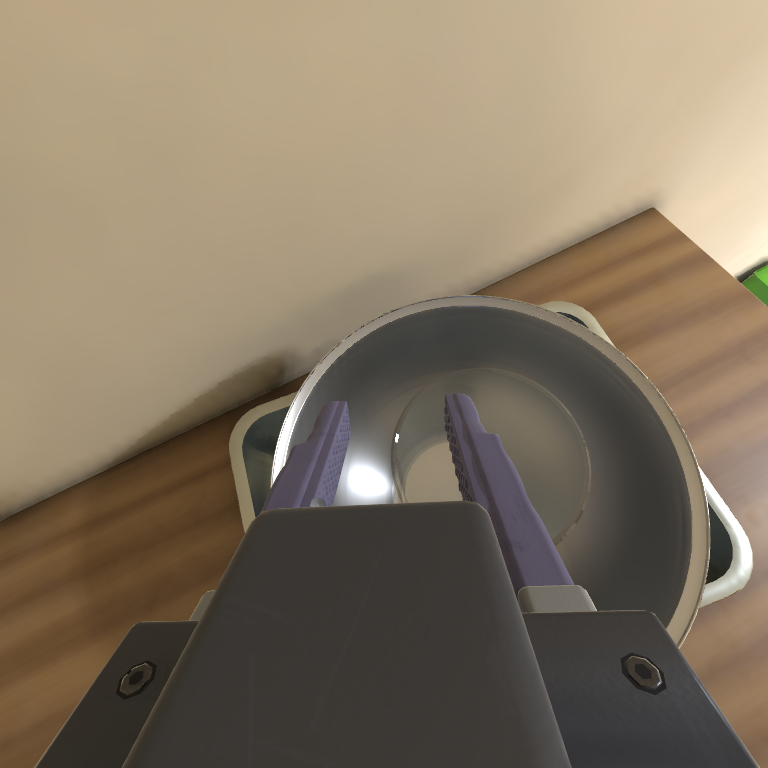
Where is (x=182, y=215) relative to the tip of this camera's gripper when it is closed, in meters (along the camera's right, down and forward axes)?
(-0.118, -0.107, 0.041)

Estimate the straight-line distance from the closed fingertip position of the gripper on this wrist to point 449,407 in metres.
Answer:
0.03

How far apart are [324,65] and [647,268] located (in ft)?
1.35

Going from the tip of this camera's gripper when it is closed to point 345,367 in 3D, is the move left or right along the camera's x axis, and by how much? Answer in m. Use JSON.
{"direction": "left", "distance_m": 0.035}

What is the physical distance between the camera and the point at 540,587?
2.75 inches

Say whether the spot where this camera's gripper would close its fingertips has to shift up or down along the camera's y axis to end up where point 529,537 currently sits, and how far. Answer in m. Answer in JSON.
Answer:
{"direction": "down", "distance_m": 0.020}

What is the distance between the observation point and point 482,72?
0.22m

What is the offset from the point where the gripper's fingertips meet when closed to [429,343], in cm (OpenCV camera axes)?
(3.3, -4.8, 15.0)

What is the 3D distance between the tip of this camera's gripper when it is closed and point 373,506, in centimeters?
11.9

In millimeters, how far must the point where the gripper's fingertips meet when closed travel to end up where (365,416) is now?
167

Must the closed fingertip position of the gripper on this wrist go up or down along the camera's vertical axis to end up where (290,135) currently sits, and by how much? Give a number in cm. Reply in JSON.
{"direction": "up", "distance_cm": 14.6}

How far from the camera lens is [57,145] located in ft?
0.53

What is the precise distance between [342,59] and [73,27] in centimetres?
10.7

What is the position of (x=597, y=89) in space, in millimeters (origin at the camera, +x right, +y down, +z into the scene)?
(154, -212, 271)

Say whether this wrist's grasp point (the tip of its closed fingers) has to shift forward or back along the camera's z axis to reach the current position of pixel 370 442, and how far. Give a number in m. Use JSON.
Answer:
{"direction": "forward", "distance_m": 0.172}

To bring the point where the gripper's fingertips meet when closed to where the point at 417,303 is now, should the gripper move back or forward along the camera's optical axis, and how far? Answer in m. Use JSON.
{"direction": "forward", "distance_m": 0.116}

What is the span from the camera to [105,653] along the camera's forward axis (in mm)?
323

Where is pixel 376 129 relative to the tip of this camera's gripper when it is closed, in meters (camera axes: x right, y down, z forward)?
(-0.010, -0.162, 0.051)

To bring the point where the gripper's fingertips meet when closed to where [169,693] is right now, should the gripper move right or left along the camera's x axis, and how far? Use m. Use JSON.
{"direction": "left", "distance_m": 0.023}

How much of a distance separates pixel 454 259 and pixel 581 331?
14.8 cm
